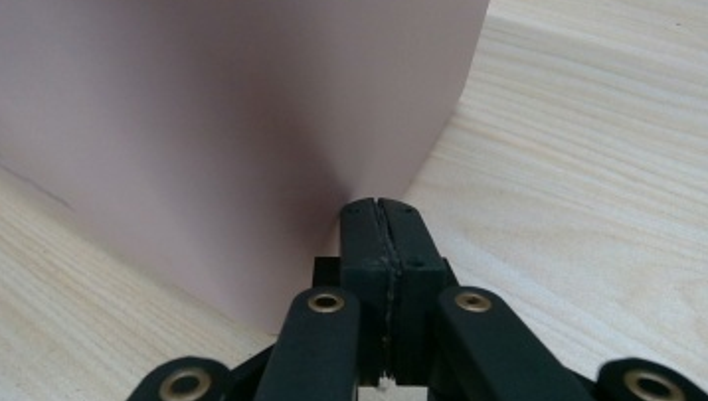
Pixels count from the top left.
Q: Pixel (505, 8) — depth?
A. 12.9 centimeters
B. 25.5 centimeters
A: B
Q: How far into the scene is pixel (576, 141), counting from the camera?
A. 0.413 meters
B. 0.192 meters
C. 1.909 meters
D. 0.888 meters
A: B
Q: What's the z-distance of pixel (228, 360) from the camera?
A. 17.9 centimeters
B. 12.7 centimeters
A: B
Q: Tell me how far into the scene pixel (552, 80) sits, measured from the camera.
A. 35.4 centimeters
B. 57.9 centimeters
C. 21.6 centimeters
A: C
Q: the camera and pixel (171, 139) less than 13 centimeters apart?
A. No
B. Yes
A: B
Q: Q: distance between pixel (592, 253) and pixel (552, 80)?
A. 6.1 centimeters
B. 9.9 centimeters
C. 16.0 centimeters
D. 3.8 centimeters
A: B
